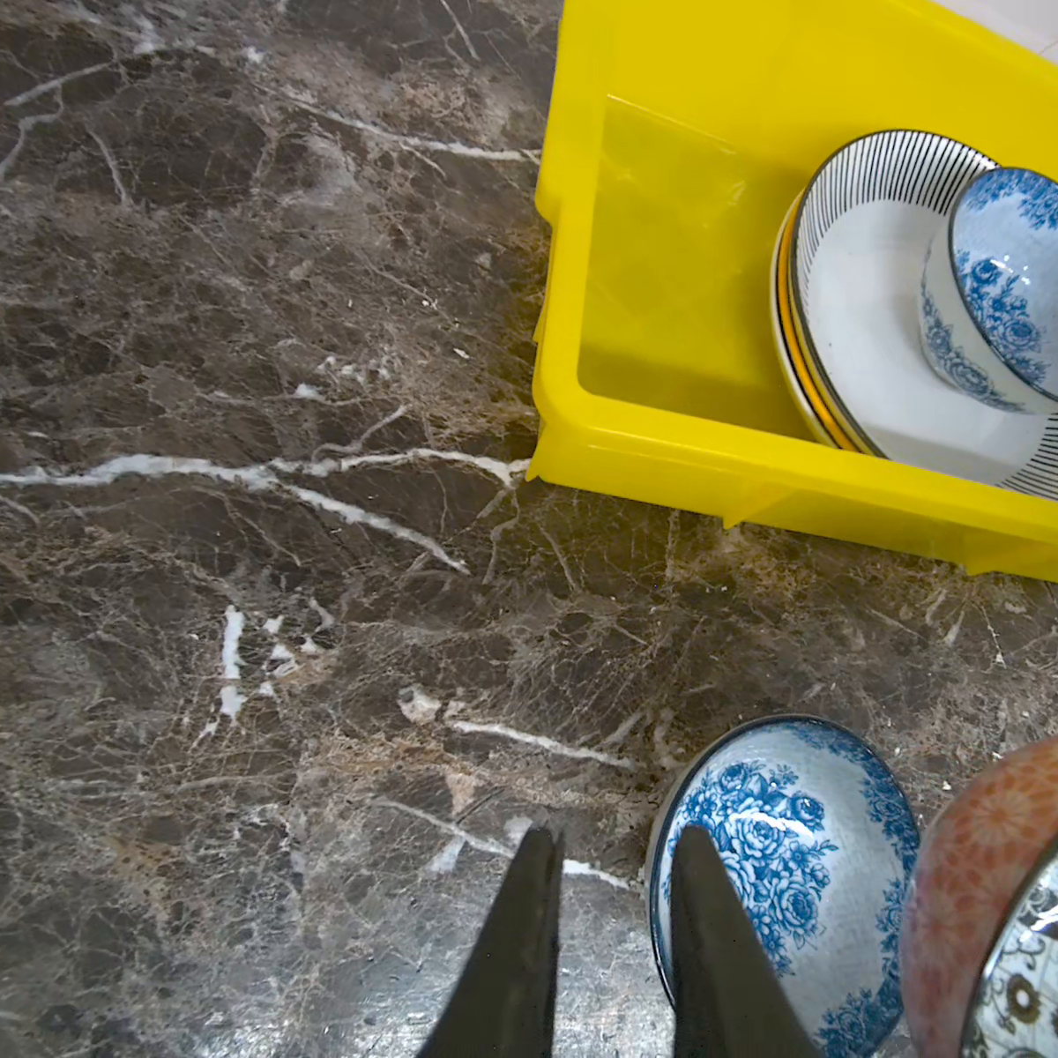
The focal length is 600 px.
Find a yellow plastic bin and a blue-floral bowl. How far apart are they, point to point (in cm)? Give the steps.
Yellow plastic bin: pixel (705, 100), depth ≈ 32.4 cm
Blue-floral bowl: pixel (1029, 292), depth ≈ 32.7 cm
Offset across the image ≈ 20.3 cm
Depth offset = 32.7 − 32.4 = 0.3 cm
Total distance = √(offset across the image² + depth offset²) = √(20.3² + 0.3²) = 20.3 cm
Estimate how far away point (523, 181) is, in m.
0.312
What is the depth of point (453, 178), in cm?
30.0
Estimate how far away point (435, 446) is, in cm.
26.9
